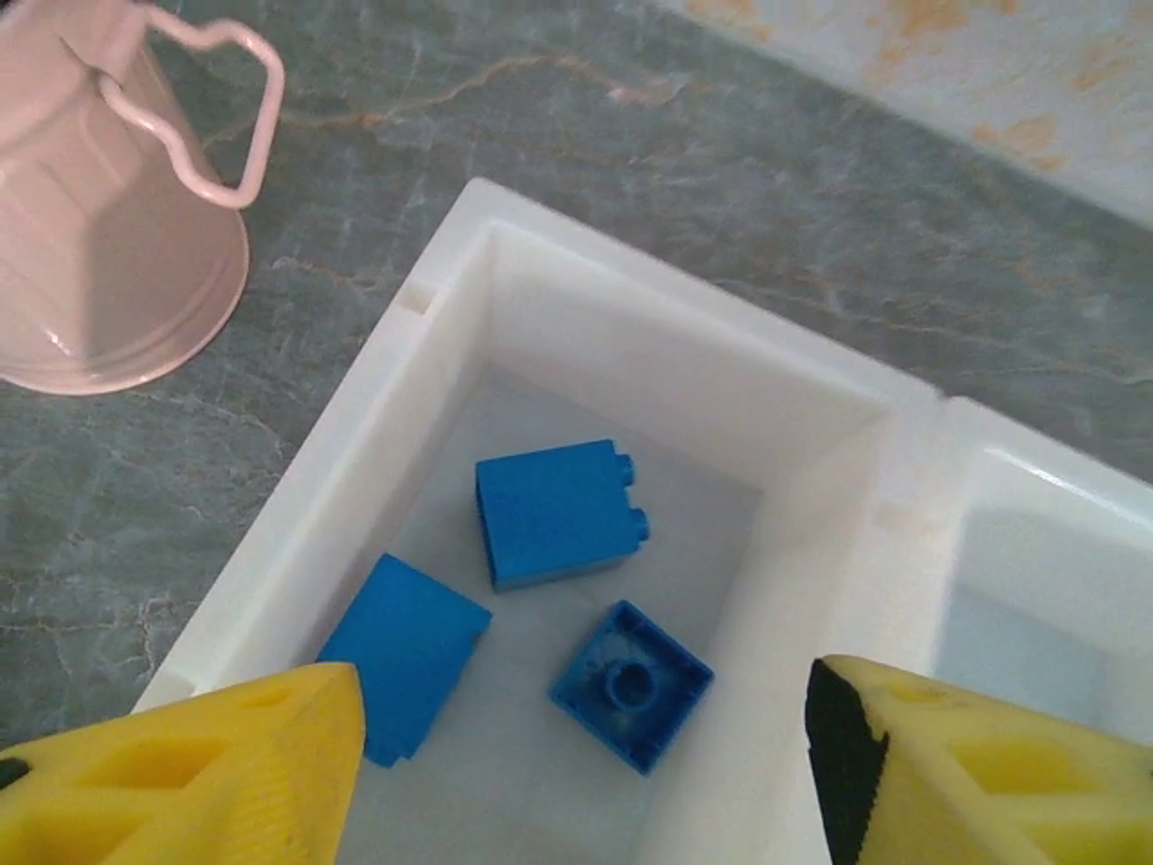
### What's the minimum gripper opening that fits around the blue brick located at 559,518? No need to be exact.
4 centimetres

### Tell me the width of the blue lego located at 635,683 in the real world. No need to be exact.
3 centimetres

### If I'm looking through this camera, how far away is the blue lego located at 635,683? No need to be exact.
19 centimetres

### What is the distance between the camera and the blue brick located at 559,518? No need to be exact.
19 centimetres

